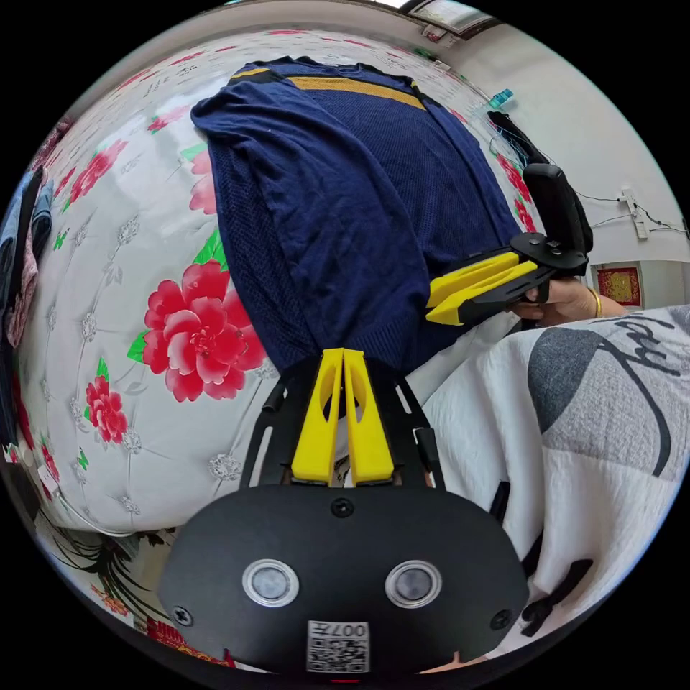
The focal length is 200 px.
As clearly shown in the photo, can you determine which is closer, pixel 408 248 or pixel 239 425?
pixel 239 425

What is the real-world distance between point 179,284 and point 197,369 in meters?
0.089

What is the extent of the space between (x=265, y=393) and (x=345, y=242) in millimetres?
176

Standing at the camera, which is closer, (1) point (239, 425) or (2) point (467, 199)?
(1) point (239, 425)

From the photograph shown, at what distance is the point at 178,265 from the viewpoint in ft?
0.501

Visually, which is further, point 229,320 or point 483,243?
point 483,243

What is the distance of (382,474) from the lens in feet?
0.198

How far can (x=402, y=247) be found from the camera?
22.2cm

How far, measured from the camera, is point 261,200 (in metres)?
0.167

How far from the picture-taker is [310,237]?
0.188m

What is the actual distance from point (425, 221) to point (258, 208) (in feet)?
0.692

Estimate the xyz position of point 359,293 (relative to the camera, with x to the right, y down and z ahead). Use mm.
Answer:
(11, -59, 205)

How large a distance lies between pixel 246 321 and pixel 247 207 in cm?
12.2

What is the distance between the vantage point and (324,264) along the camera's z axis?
0.633 feet

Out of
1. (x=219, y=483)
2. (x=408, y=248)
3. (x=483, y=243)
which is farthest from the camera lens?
(x=483, y=243)

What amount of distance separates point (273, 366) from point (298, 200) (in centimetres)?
17.9

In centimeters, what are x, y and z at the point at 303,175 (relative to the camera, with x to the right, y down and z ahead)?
(-5.2, -20.2, 17.9)

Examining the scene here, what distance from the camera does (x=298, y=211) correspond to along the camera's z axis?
0.181 m

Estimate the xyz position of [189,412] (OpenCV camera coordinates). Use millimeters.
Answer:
(-161, 62, 161)

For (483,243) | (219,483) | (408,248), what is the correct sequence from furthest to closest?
(483,243)
(408,248)
(219,483)

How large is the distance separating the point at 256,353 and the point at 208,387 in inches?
2.44

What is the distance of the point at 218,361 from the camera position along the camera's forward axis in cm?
17.3

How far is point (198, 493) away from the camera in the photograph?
0.159 m
